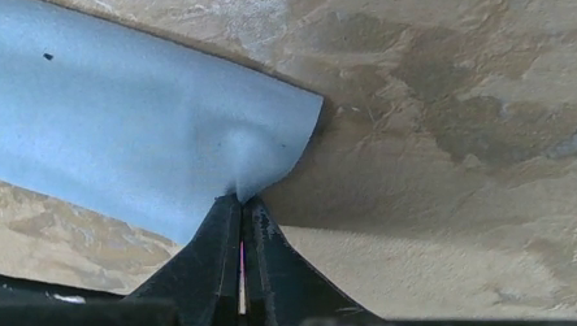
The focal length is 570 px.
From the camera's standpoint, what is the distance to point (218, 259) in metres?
0.099

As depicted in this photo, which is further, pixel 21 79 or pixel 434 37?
pixel 21 79

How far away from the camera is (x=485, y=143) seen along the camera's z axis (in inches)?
4.74

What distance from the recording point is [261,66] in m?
0.120

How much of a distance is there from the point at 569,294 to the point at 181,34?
11.3 centimetres

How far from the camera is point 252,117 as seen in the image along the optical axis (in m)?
0.125

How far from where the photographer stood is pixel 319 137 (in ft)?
0.425

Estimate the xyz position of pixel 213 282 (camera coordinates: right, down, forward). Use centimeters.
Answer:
(-1.2, 1.9, 8.8)

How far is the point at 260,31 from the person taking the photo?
4.50 inches

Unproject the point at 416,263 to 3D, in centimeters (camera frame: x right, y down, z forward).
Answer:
(3.3, 2.6, 15.0)

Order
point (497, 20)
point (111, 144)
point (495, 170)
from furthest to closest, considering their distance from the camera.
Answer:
point (111, 144), point (495, 170), point (497, 20)

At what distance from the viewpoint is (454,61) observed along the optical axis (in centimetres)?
11.0

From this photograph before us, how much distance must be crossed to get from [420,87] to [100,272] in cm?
13.0

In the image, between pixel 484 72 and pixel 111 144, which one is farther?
pixel 111 144

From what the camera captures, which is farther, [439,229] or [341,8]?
[439,229]

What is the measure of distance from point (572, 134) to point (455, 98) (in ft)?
0.078

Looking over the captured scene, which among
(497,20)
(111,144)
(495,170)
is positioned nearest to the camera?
(497,20)

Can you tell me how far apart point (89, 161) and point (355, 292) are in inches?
3.30

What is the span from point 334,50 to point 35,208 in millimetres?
116

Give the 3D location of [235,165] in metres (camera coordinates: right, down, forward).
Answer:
(-0.013, 0.001, 0.137)

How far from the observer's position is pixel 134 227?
0.170 m

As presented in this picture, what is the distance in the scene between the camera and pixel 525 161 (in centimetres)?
12.1

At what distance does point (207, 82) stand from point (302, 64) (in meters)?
0.021
